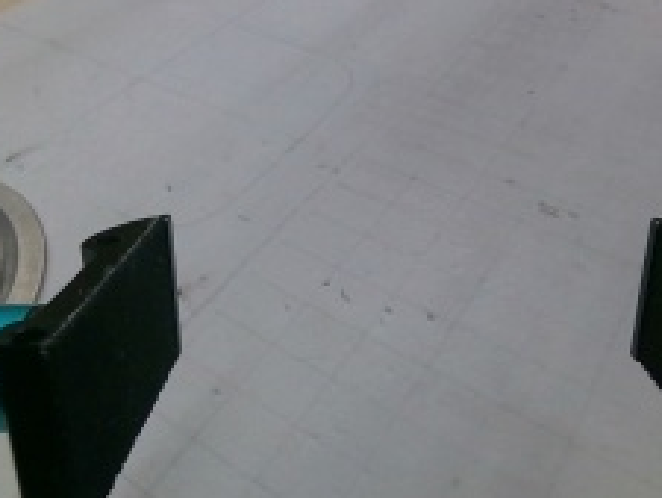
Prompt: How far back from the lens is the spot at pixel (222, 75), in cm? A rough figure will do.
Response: 34 cm from the camera.

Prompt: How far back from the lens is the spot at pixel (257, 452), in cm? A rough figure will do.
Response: 19 cm from the camera.

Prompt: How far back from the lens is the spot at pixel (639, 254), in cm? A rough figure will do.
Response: 24 cm from the camera.

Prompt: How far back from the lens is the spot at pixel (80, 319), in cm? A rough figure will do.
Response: 7 cm from the camera.

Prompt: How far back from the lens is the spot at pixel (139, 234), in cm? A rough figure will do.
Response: 9 cm from the camera.

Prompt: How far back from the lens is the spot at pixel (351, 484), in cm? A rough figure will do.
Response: 18 cm from the camera.

